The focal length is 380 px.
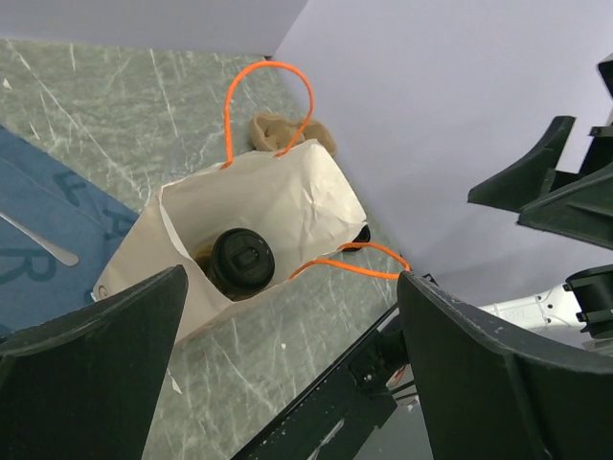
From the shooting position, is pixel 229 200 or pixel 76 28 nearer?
pixel 229 200

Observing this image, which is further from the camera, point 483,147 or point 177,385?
point 483,147

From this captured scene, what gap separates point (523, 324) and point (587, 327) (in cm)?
8.0

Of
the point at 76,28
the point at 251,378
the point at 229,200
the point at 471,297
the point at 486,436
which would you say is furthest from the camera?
the point at 471,297

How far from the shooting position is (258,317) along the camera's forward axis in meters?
0.597

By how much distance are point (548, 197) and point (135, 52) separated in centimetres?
75.2

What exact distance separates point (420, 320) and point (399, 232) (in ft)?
2.774

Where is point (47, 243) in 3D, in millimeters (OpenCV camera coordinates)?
(-325, 14, 468)

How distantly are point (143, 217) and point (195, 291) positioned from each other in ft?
0.250

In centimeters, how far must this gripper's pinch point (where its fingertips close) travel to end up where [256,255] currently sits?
35.2

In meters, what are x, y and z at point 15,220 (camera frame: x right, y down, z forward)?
(-0.359, -0.014, 0.459)

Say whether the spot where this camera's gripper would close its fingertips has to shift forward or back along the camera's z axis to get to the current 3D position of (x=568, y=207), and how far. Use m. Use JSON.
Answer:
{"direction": "forward", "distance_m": 0.121}

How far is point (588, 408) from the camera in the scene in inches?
2.01

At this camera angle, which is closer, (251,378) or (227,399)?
(227,399)

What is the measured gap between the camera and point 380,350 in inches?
27.20

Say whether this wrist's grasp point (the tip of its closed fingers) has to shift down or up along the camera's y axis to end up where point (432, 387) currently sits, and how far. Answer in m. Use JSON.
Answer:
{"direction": "down", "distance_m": 0.027}

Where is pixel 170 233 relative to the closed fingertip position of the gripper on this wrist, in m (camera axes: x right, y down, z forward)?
(-0.096, -0.017, 0.132)

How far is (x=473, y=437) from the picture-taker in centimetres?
8.2

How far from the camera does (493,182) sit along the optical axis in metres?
0.361

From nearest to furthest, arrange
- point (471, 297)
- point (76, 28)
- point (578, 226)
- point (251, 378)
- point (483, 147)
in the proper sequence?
1. point (578, 226)
2. point (251, 378)
3. point (76, 28)
4. point (483, 147)
5. point (471, 297)

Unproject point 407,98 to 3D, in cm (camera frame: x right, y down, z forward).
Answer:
(22.6, -29.6, 82.5)

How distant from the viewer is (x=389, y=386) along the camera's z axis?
2.242ft

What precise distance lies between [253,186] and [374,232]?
503 millimetres

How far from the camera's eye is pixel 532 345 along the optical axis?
7.7 cm

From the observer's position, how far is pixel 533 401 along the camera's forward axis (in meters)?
0.061

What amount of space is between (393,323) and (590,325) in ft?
1.094

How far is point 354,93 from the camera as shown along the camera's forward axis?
0.901 meters
